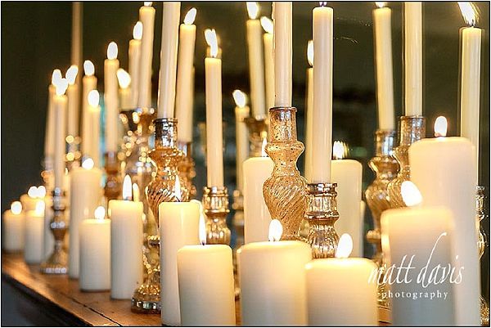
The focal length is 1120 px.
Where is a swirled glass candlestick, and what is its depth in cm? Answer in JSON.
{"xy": [286, 172], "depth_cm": 125.2}
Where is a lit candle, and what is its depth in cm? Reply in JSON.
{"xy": [460, 201], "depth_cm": 105.7}
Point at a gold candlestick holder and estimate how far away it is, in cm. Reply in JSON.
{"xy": [381, 201], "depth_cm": 140.7}
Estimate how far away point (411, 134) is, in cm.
126.5
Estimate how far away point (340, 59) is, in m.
1.584
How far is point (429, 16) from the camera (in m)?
1.500
